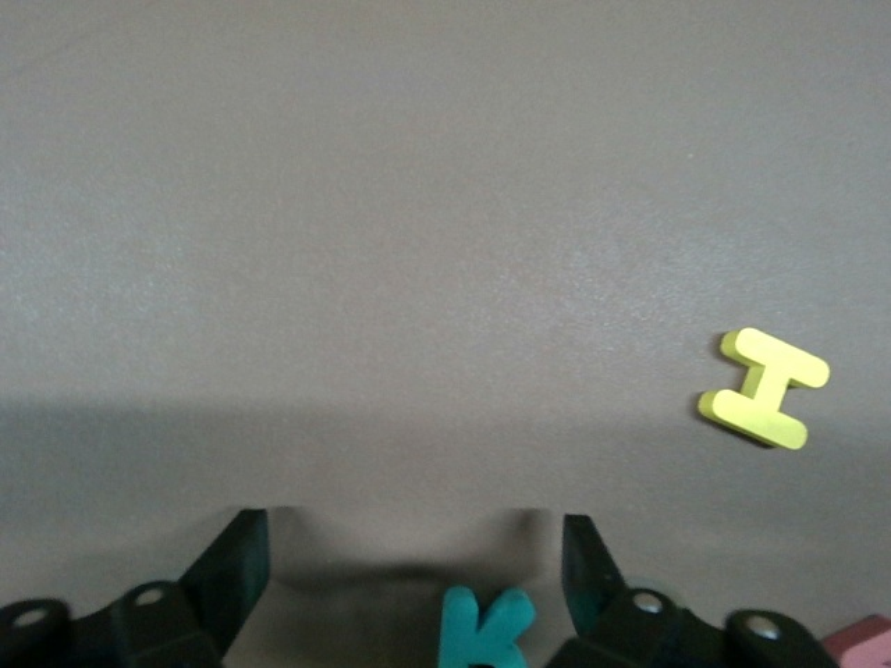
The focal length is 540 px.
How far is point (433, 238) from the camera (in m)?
0.161
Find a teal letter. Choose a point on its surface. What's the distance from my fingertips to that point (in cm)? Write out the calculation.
Where the fingertips would meet: at (416, 543), depth ≈ 16.4 cm
Teal letter: at (471, 640), depth ≈ 14.7 cm
Forward = object depth - fingertip depth = 14.7 - 16.4 = -1.7 cm
Right of the fingertips ≈ 1.6 cm
Down from the fingertips ≈ 2.0 cm
Straight-line distance = √(forward² + right² + down²) = √((-1.7)² + 1.6² + 2.0²) = 3.1 cm
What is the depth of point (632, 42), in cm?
17.1
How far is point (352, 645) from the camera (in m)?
0.153
